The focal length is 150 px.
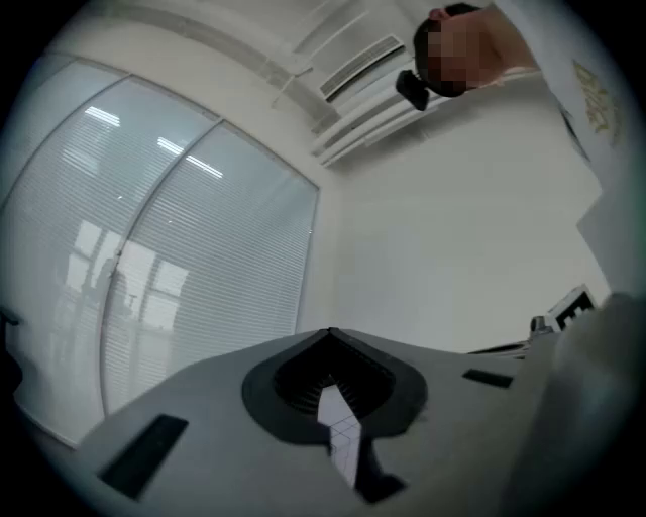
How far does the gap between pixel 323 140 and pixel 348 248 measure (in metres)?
1.152

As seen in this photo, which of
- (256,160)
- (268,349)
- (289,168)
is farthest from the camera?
(289,168)

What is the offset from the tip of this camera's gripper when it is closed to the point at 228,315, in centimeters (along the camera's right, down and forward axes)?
(-52.3, 26.0, 60.0)

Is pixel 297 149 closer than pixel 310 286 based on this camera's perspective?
No

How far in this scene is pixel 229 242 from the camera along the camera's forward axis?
0.786 meters

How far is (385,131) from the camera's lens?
1.177m

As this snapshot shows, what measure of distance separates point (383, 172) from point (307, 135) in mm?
973

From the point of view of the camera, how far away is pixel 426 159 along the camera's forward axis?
103.5cm

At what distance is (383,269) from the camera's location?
1.014 meters

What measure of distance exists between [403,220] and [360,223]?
387mm

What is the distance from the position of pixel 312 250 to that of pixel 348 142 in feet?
3.816

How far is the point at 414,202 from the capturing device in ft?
3.307

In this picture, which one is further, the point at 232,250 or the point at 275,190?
the point at 275,190

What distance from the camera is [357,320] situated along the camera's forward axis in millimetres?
988

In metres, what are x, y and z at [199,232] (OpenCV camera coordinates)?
(-0.666, -0.131, 0.672)

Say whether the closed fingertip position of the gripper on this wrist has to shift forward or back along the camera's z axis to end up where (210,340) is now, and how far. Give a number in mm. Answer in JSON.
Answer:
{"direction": "forward", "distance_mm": 500}

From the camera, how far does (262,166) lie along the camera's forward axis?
1025mm

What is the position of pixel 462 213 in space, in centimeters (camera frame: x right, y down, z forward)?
(84.4, -26.8, 72.4)

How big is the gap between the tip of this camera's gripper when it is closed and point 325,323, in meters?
1.147

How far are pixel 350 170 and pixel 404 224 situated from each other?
3.853 feet

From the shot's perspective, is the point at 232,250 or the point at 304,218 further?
the point at 304,218

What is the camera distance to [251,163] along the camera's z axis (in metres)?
0.958

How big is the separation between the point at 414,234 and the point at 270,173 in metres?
1.153

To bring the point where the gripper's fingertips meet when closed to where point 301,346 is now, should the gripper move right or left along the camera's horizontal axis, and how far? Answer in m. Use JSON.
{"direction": "left", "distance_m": 0.022}

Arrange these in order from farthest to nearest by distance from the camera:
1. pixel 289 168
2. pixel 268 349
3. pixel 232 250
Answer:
pixel 289 168
pixel 232 250
pixel 268 349

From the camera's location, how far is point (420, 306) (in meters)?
0.757

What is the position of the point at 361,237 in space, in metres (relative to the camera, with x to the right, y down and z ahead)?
(0.313, -0.164, 1.253)
